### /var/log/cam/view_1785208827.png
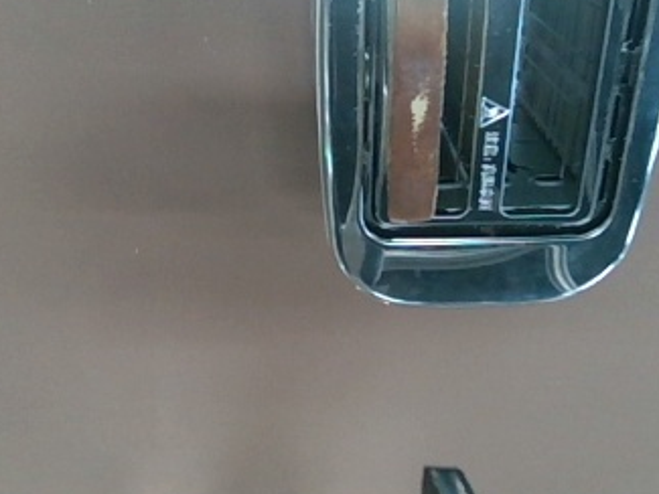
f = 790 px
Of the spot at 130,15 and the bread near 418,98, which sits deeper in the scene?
the spot at 130,15

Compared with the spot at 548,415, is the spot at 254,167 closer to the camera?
yes

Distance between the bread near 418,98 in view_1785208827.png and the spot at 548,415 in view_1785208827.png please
17.2 in

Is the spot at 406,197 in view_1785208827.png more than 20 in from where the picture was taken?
no

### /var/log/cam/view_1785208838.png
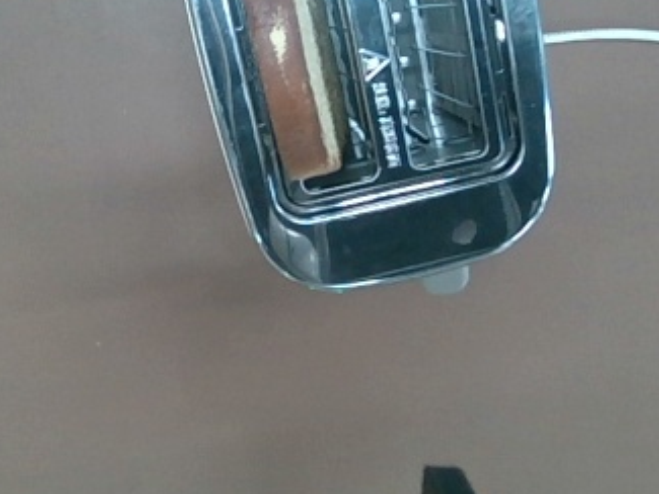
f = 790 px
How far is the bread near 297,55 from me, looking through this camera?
11.9 in

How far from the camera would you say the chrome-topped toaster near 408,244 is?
15.0 in

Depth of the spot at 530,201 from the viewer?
15.1 in

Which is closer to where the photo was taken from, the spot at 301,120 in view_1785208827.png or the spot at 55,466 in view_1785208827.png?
the spot at 301,120 in view_1785208827.png

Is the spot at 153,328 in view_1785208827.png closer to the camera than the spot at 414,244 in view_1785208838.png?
no

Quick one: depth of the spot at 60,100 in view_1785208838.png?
20.5 in

